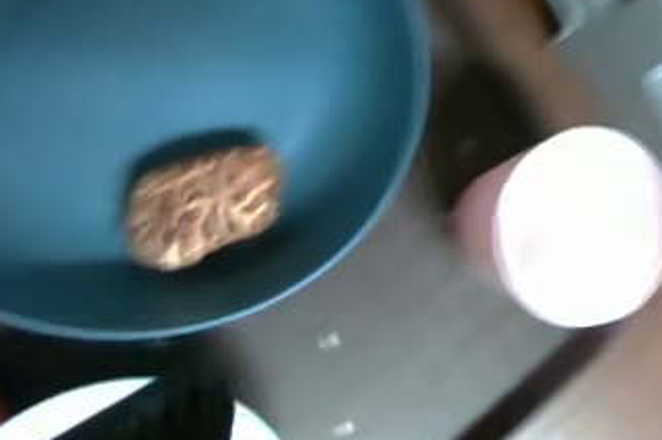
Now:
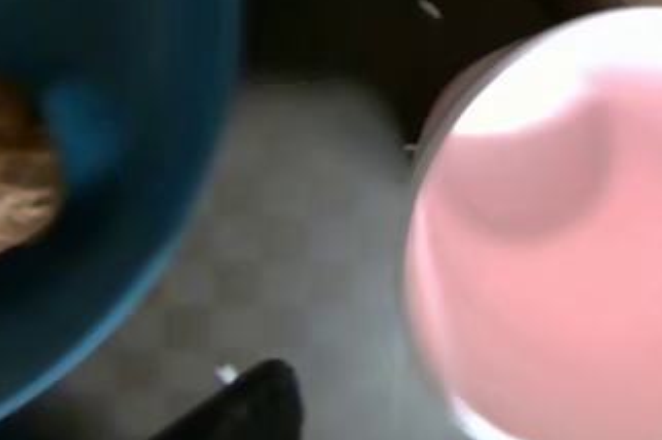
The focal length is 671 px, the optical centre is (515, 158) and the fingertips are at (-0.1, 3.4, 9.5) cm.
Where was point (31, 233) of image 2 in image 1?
[266, 227]
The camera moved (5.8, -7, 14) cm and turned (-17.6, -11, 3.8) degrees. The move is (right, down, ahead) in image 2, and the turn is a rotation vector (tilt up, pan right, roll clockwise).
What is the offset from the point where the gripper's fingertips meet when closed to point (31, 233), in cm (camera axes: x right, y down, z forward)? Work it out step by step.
In image 1: (266, 227)
Lens distortion: small
With the camera's turn undone = (266, 227) rotated by (17.6, 11, -3.8) degrees = (401, 32)
Disparity in x = 401 - 31 = 370 px
Pixels from centre = 401 - 515 = -114 px
Depth = (focal length * move right - pixels from centre * move ahead) / disparity = (671 * 5.8 - (-114) * 14) / 370 = (3891.8 - (-1596)) / 370 = 5487.8 / 370 = 14.8 cm
Right of the camera = (x - centre x) * depth / focal length = (31 - 515) * 14.8 / 671 = -10.7 cm
Down from the camera = (y - centre y) * depth / focal length = (233 - 158) * 14.8 / 671 = 1.7 cm
From the fingertips = (right, down, depth) - fingertips = (-10.7, 1.7, 14.8) - (-0.1, 3.4, 9.5) = (-10.6, -1.7, 5.3) cm
Between the fingers? no
